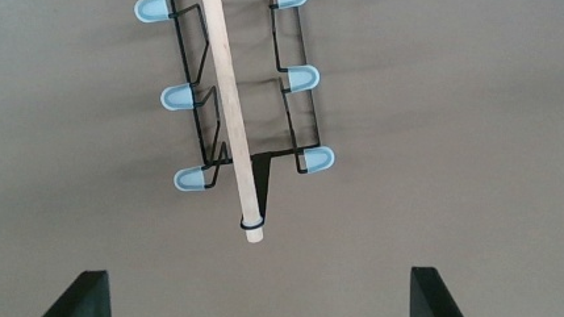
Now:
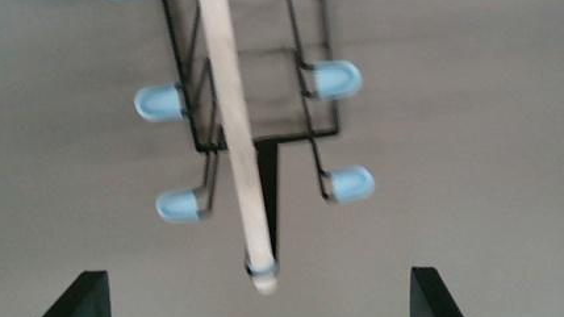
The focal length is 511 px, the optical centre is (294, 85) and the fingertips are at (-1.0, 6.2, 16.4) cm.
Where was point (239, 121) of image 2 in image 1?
[233, 104]
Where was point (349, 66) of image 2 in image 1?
[313, 69]
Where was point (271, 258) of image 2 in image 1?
[260, 216]
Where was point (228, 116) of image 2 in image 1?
[225, 99]
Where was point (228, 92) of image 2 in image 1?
[225, 82]
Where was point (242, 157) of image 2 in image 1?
[236, 131]
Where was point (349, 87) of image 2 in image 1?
[313, 84]
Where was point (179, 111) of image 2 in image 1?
[191, 104]
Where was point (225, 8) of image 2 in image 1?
[223, 25]
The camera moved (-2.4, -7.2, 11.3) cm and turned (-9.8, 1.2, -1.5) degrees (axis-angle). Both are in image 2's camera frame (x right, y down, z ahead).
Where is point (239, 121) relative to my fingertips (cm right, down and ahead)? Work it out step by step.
Same point in image 1: (233, 104)
Lens distortion: small
Corrected for the turn = (233, 104) rotated by (9.8, -1.2, 1.5) degrees = (222, 14)
Disparity in y = 14 - 121 = -107 px
Pixels from centre = 14 - 85 = -71 px
Depth = (focal length · move down - pixels from centre · move ahead) / disparity = (511 · (-7.2) - (-71) · 11.3) / (-107) = (-3679.2 - (-802.3)) / (-107) = -2876.9 / (-107) = 26.9 cm
Right of the camera = (x - centre x) · depth / focal length = (239 - 294) · 26.9 / 511 = -2.9 cm
Down from the camera = (y - centre y) · depth / focal length = (121 - 85) · 26.9 / 511 = 1.9 cm
From the fingertips = (right, down, depth) - fingertips = (-2.9, 1.9, 26.9) - (-1.0, 6.2, 16.4) = (-1.9, -4.3, 10.5) cm
Would the fingertips close on that exact spot? no
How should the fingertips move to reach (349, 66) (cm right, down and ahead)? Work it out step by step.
Same point in image 1: (313, 69)
Lens distortion: small
Corrected for the turn = (313, 69) rotated by (9.8, -1.2, 1.5) degrees = (304, -19)
Disparity in y = -19 - 66 = -85 px
Pixels from centre = -19 - 85 = -104 px
Depth = (focal length · move down - pixels from centre · move ahead) / disparity = (511 · (-7.2) - (-104) · 11.3) / (-85) = (-3679.2 - (-1175.2)) / (-85) = -2504 / (-85) = 29.5 cm
Right of the camera = (x - centre x) · depth / focal length = (349 - 294) · 29.5 / 511 = 3.2 cm
Down from the camera = (y - centre y) · depth / focal length = (66 - 85) · 29.5 / 511 = -1.1 cm
From the fingertips = (right, down, depth) - fingertips = (3.2, -1.1, 29.5) - (-1.0, 6.2, 16.4) = (4.2, -7.3, 13.1) cm
Would the fingertips close on that exact spot? no
